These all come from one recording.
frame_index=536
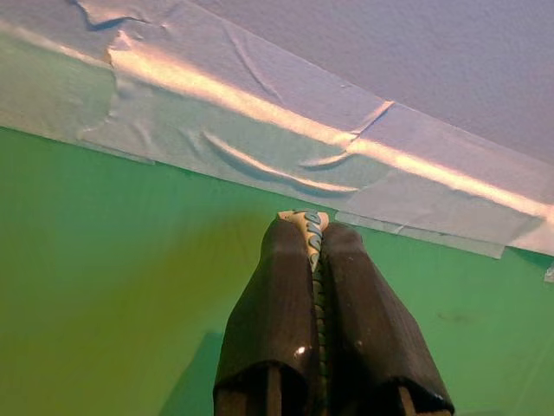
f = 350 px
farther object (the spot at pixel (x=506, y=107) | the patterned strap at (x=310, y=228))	the spot at pixel (x=506, y=107)
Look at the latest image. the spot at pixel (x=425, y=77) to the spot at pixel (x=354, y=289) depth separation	6.7 cm
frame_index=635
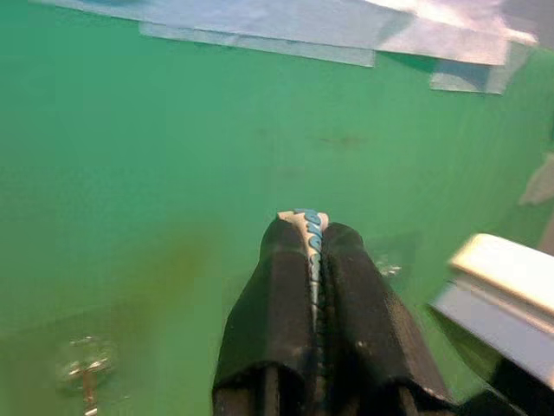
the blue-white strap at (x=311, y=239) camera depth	8.6 cm
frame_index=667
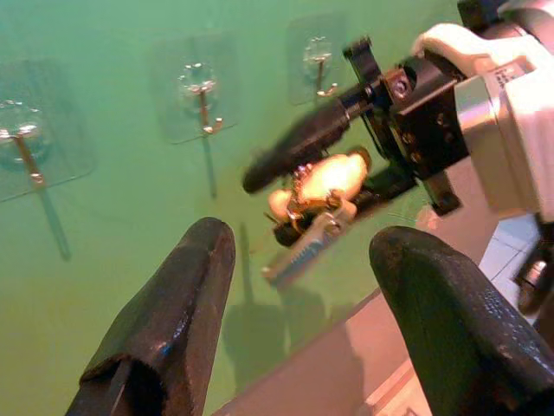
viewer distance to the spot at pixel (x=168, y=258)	7.8 cm
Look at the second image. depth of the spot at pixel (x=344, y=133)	18.3 cm
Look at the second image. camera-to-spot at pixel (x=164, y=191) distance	14.8 cm
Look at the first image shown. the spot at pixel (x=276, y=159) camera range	12.1 cm
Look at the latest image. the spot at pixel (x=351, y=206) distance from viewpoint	15.2 cm
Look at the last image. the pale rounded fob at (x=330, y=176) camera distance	15.7 cm
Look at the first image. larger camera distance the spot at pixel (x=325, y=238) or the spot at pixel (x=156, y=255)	the spot at pixel (x=156, y=255)
